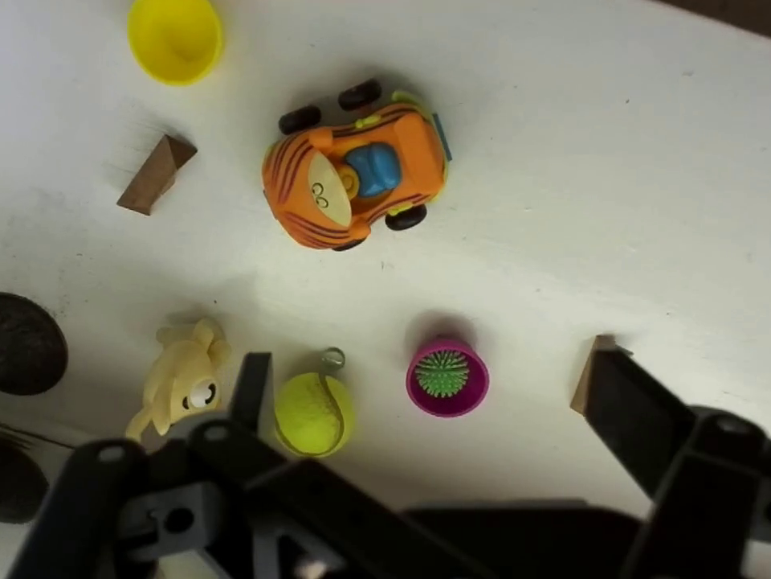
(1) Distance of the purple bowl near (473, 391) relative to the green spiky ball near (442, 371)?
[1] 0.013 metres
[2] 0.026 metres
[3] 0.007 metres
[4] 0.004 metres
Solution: [2] 0.026 metres
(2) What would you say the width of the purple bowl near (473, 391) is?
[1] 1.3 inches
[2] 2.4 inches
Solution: [2] 2.4 inches
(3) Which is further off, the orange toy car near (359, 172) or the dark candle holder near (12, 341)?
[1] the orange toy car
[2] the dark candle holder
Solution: [2] the dark candle holder
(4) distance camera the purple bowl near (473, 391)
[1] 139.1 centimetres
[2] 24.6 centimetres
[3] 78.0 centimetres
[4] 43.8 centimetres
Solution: [4] 43.8 centimetres
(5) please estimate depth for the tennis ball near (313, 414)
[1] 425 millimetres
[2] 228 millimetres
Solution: [1] 425 millimetres
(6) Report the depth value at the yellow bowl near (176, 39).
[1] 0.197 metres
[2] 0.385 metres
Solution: [2] 0.385 metres
